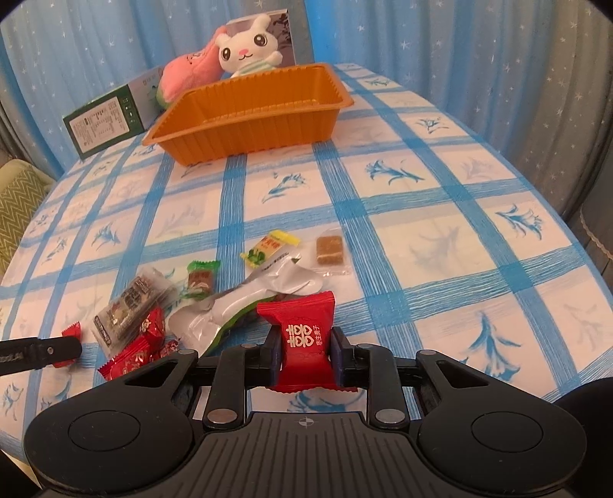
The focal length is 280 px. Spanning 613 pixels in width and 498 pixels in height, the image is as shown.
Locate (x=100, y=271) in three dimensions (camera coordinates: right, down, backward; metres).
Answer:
(-0.230, 0.007, -0.260)

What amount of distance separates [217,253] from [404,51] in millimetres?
788

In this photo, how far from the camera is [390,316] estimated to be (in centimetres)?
19.2

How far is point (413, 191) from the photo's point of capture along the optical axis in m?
0.274

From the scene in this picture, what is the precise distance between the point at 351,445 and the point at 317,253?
0.640 feet

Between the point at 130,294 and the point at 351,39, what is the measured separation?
2.751ft

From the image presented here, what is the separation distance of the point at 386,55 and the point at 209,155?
64.5 cm

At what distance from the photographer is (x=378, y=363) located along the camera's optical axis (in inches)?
3.26

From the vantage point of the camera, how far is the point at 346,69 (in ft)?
2.033

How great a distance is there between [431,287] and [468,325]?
4.1 cm

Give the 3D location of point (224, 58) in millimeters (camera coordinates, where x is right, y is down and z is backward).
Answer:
(-162, -410, -444)

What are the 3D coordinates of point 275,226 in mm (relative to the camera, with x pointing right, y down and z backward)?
(-29, -36, -266)

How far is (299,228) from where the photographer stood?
25.9cm

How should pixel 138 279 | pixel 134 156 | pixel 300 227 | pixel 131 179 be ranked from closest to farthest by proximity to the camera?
pixel 138 279 → pixel 300 227 → pixel 131 179 → pixel 134 156

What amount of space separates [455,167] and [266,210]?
0.226 meters

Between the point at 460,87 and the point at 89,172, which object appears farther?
the point at 460,87

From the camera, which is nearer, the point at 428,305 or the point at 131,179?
the point at 428,305

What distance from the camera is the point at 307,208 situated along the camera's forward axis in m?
0.275

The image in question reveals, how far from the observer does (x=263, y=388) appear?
0.172 meters

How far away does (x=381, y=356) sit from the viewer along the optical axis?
8.7cm

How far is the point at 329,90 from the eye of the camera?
1.232 ft

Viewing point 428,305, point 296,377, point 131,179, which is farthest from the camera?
point 131,179

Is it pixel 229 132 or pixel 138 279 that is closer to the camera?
pixel 138 279
